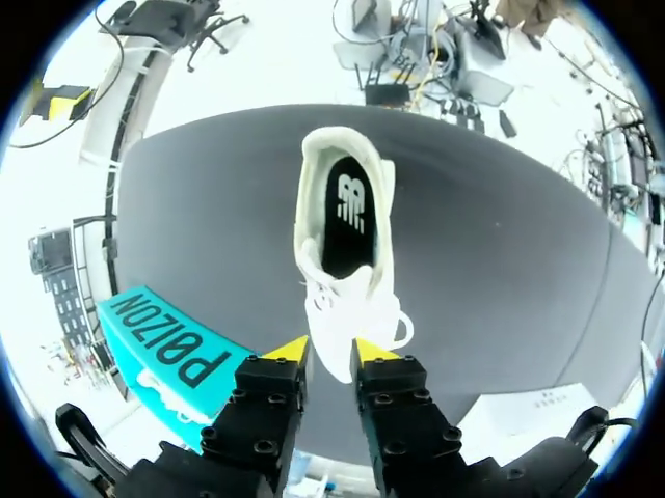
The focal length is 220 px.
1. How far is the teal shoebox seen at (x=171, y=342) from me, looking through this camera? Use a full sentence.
From the lens, the teal shoebox seen at (x=171, y=342) is about 28.3 cm away.
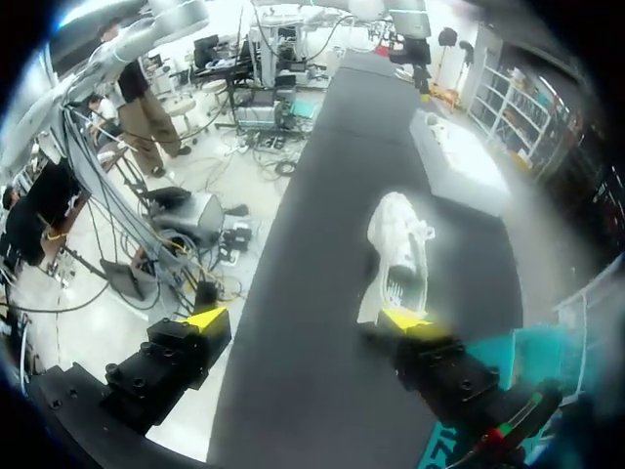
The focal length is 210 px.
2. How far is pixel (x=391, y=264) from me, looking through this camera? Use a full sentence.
From the lens, pixel (x=391, y=264) is about 28.6 cm away.
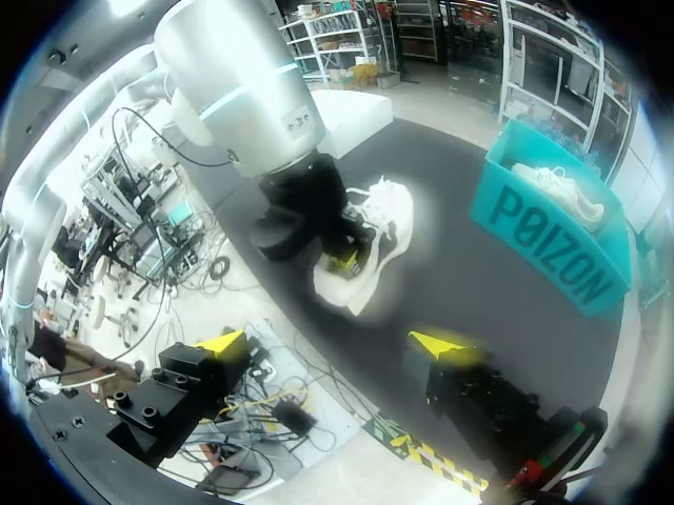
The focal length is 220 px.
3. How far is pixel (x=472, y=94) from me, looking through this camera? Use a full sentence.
From the lens, pixel (x=472, y=94) is about 218.5 cm away.
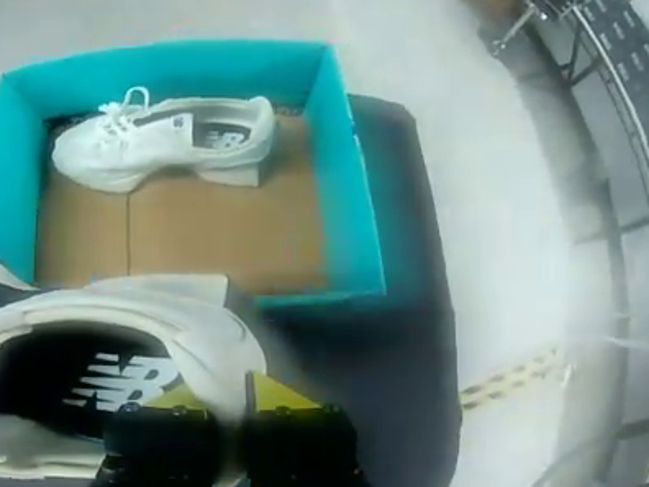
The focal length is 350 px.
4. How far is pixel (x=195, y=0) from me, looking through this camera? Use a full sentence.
From the lens, pixel (x=195, y=0) is about 137.5 cm away.
